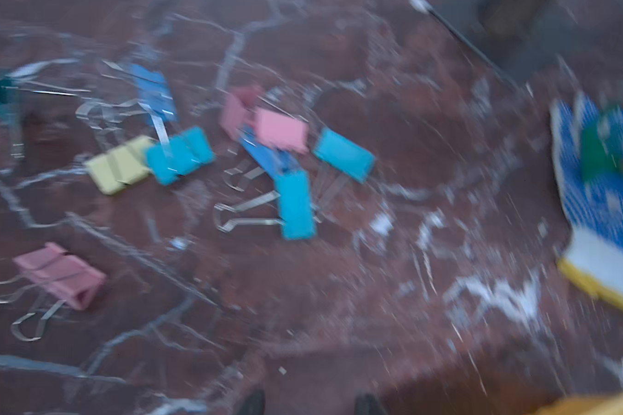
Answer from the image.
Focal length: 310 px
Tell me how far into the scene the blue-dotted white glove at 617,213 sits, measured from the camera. 30.2 centimetres.
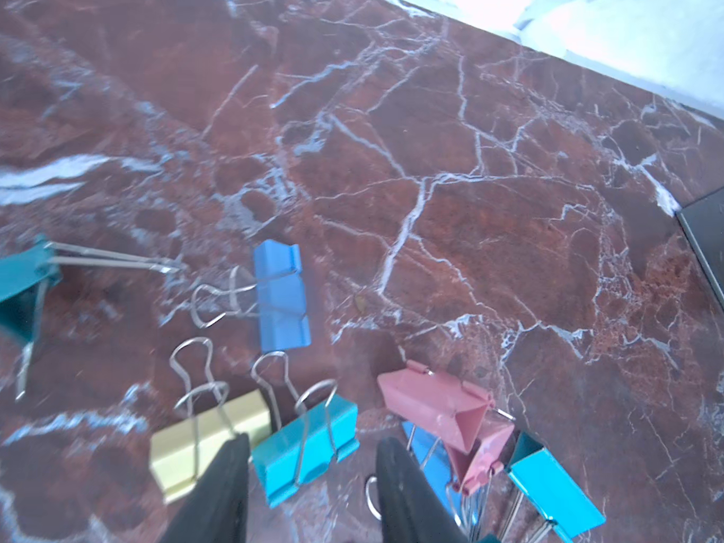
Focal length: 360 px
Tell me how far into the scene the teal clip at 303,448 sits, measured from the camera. 15.7 centimetres.
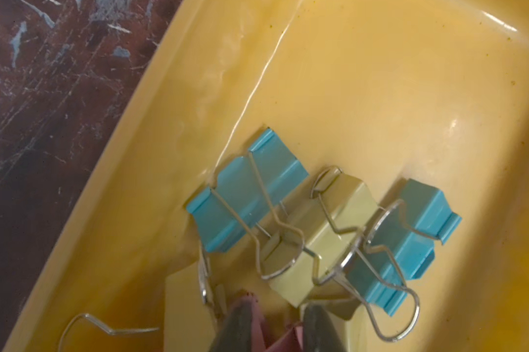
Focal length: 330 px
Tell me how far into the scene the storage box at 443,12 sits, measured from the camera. 15.7 centimetres.
